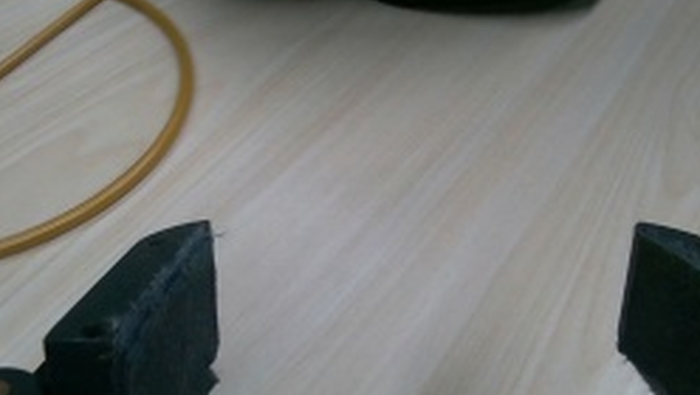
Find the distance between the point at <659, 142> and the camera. Around 240 mm
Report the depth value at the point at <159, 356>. Around 76 mm
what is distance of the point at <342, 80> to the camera Around 254 mm
